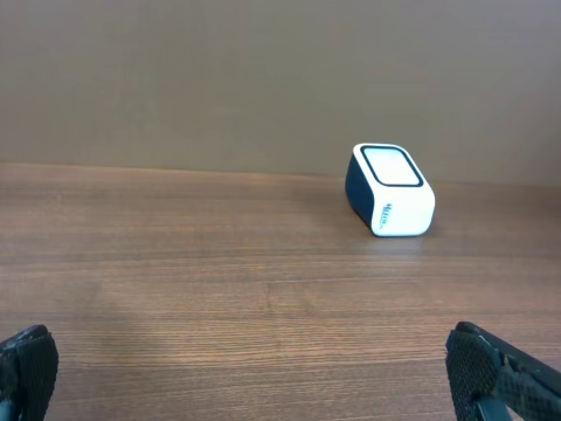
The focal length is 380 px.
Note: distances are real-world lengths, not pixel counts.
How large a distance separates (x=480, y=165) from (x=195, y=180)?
0.517 metres

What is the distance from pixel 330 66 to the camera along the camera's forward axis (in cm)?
57.7

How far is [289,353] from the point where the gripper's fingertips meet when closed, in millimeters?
239

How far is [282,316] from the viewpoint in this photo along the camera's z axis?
0.355 m

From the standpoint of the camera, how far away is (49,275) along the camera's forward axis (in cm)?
35.2

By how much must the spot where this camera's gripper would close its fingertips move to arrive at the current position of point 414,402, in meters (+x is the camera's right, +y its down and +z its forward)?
(0.110, 0.113, 0.201)

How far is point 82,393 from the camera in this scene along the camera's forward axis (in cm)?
25.6

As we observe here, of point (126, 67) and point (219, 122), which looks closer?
point (126, 67)

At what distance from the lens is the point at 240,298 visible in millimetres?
367

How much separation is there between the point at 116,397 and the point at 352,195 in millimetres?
407

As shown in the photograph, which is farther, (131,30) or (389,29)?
(389,29)

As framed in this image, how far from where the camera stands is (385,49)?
1.905 feet

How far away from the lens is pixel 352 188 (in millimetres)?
563

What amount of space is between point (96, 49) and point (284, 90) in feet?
0.894

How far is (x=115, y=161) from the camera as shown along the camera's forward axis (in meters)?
0.583

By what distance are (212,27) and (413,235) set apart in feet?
1.297

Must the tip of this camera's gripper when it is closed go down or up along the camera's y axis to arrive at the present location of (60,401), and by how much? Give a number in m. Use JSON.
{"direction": "down", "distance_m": 0.097}

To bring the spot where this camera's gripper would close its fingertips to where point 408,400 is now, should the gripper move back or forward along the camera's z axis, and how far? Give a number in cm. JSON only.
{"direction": "forward", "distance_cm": 20.2}

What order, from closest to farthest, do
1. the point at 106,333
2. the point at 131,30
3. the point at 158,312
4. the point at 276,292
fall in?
the point at 106,333, the point at 158,312, the point at 276,292, the point at 131,30

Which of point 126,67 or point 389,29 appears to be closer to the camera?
point 126,67

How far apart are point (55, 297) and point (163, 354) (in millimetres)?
120

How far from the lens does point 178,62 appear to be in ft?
1.741

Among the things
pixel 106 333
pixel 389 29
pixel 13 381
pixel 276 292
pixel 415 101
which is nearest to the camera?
pixel 13 381

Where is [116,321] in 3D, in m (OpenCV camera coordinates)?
(-0.142, 0.095, 0.317)

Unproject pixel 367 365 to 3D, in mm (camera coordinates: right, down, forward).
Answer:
(72, 129, 320)

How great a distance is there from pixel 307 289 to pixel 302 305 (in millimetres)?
27

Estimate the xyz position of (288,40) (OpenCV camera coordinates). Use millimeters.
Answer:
(10, -245, 547)
